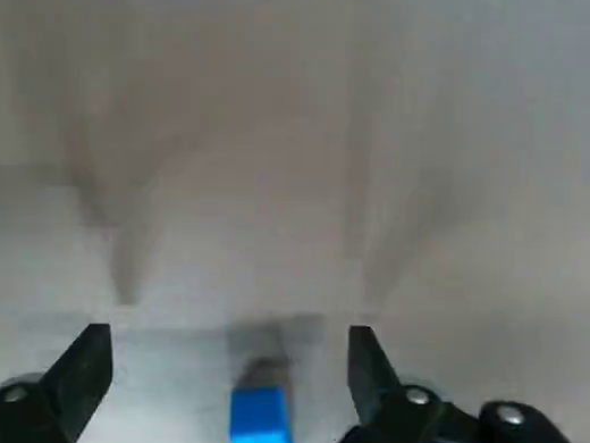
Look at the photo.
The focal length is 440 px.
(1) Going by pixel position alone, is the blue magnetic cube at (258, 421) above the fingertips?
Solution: no
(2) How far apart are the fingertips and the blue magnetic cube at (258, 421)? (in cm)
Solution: 3.2 cm
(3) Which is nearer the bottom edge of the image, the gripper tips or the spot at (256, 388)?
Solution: the spot at (256, 388)
